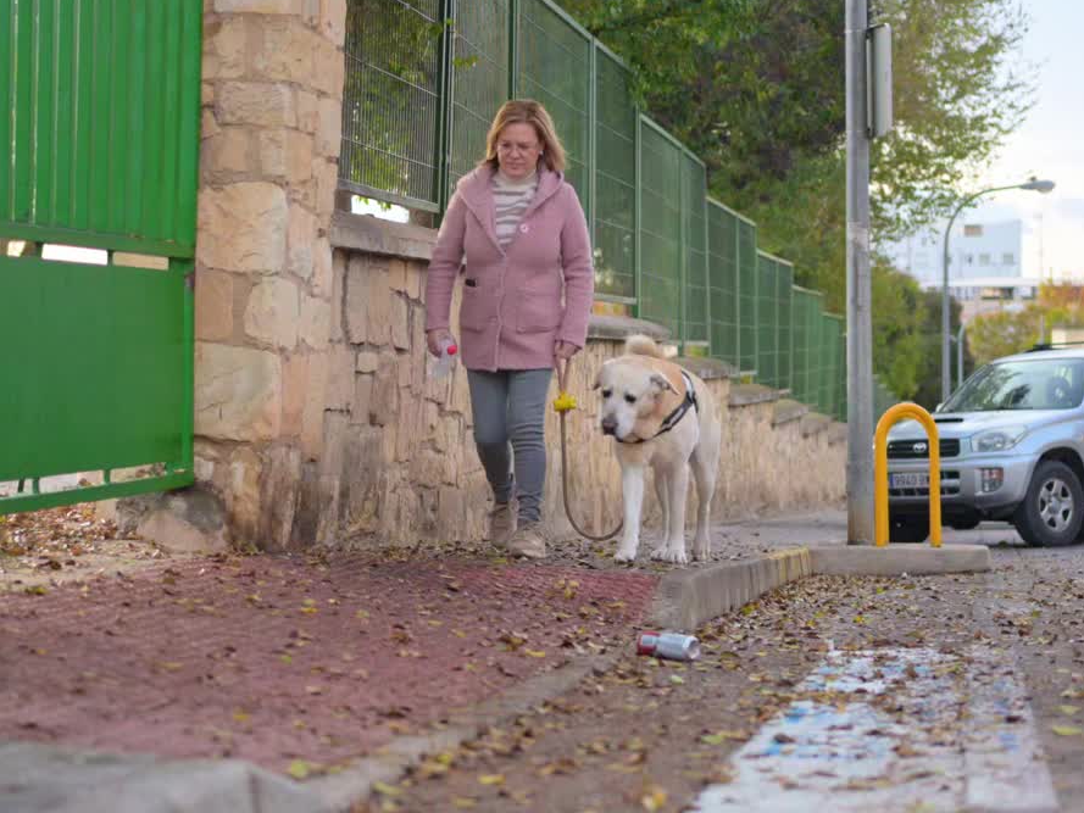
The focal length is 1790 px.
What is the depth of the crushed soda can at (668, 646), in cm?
690.6
